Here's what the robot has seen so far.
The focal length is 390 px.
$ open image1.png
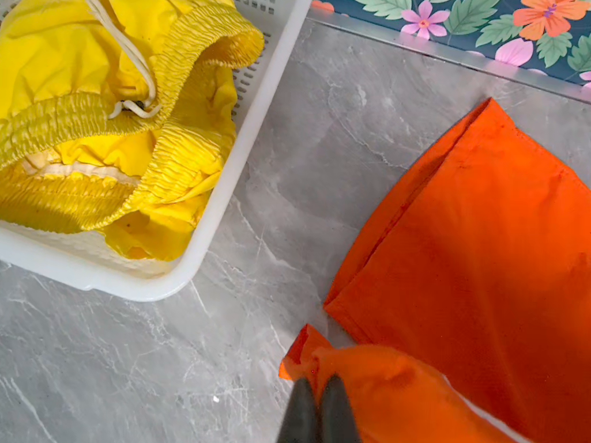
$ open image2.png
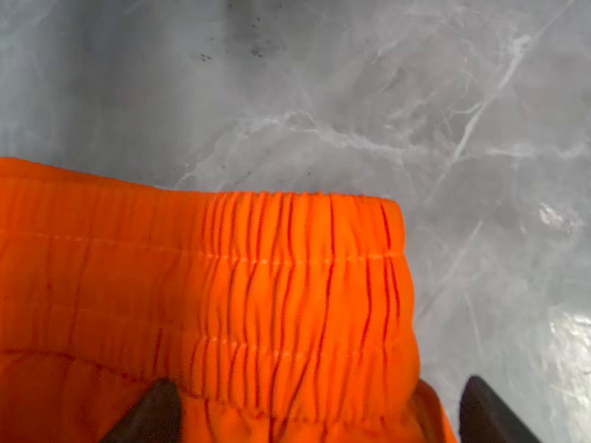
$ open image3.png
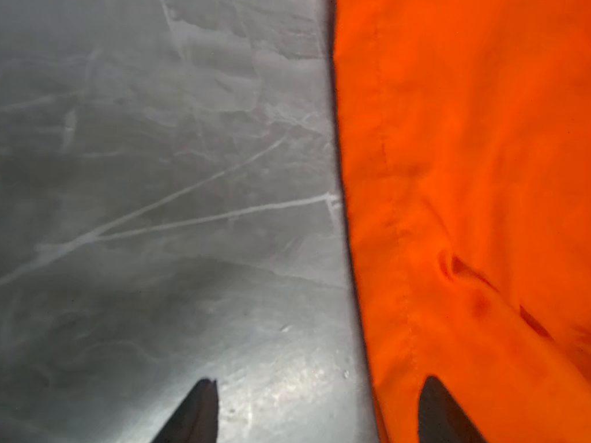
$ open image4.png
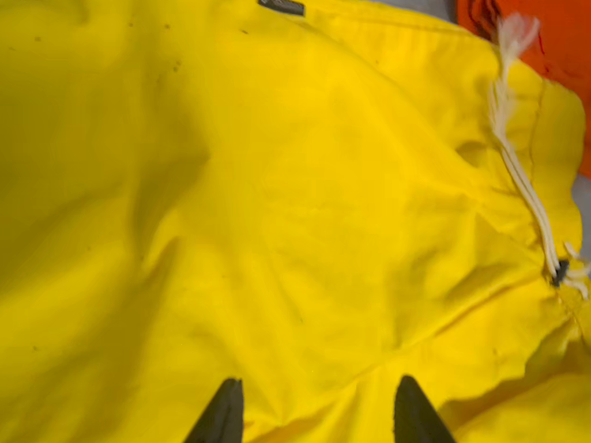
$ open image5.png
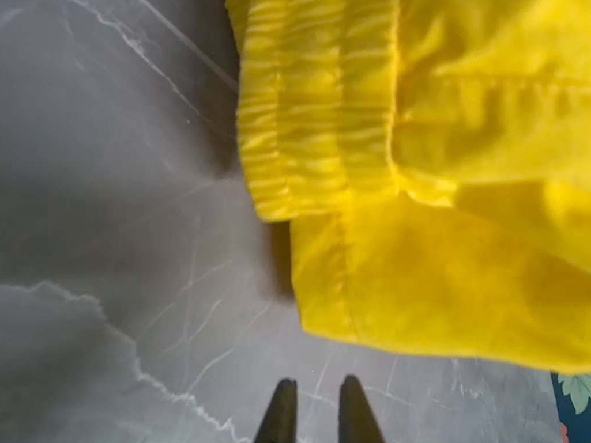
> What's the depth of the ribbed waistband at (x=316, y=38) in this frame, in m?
Approximately 0.099 m
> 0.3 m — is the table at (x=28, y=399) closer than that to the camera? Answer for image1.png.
No
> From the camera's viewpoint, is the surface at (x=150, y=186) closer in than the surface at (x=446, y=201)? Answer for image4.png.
Yes
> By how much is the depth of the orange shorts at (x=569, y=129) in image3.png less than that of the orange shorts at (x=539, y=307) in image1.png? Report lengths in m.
0.175 m
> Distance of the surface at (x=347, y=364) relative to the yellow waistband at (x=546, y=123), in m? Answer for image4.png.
Approximately 0.265 m
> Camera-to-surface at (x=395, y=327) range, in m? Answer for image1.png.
Approximately 0.377 m
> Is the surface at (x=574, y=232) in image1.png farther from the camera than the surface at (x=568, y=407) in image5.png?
No
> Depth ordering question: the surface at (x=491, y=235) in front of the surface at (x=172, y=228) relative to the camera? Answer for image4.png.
No
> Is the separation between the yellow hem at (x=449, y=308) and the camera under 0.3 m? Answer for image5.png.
Yes
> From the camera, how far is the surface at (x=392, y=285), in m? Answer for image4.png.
Approximately 0.270 m
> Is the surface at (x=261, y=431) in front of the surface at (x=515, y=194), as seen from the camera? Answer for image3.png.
Yes
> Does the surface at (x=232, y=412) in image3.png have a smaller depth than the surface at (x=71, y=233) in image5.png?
No
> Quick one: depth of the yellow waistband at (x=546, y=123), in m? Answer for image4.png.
Approximately 0.325 m
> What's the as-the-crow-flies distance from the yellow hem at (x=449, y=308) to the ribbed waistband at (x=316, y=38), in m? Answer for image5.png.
Approximately 0.091 m
